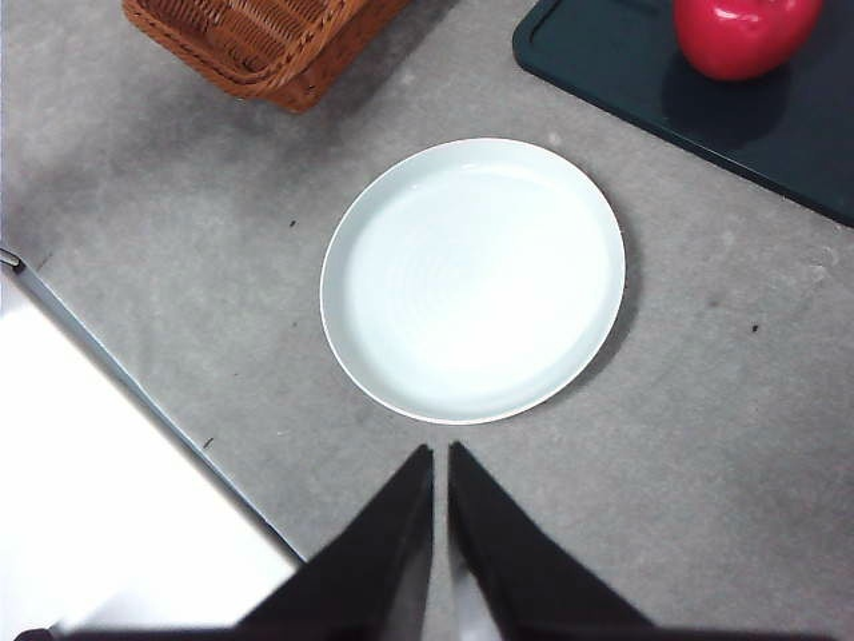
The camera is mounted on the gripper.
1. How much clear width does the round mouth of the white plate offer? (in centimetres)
18
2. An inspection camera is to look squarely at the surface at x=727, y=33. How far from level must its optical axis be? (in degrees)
24
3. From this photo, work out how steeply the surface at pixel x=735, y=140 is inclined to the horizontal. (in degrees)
1
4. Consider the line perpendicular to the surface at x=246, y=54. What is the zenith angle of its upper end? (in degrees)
1
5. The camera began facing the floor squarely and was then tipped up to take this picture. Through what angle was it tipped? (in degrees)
25
